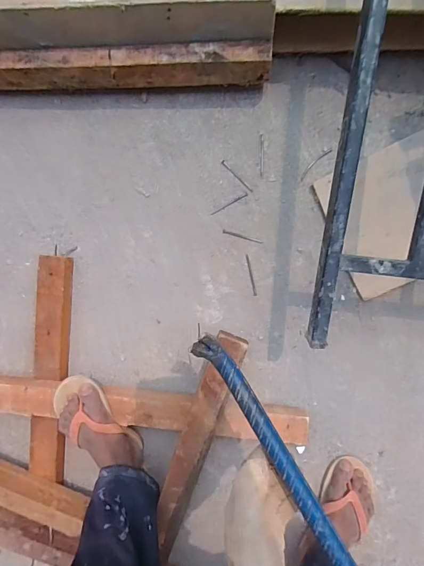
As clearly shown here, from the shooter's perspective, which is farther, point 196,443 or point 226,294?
point 226,294

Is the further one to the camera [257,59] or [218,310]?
[218,310]

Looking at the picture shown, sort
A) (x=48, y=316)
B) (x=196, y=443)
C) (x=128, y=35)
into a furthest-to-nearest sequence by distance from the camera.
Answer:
(x=48, y=316), (x=196, y=443), (x=128, y=35)

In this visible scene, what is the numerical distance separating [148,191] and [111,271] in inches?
6.67

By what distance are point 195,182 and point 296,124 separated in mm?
207

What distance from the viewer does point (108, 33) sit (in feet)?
1.829

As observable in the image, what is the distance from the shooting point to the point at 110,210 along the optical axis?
0.696 metres

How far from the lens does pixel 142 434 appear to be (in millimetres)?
732

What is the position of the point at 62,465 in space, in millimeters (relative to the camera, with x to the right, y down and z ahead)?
(-300, 365, 732)

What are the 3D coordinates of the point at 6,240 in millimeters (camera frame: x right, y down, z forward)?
(-404, -84, 722)

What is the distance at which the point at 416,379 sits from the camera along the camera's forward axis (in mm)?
677

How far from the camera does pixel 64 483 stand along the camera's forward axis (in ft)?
2.413

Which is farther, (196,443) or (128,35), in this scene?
(196,443)

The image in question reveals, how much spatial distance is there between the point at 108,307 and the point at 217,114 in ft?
1.365

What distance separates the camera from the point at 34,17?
21.62 inches

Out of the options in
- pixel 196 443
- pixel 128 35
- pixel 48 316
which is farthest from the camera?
pixel 48 316

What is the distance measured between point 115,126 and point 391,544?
37.26 inches

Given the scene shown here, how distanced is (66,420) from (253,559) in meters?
0.420

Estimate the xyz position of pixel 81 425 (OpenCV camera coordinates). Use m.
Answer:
(-0.222, 0.242, 0.623)

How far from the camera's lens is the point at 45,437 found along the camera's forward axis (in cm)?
69.6

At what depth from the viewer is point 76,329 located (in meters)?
0.726

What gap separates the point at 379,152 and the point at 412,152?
0.052 metres

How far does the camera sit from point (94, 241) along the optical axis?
70.7 centimetres
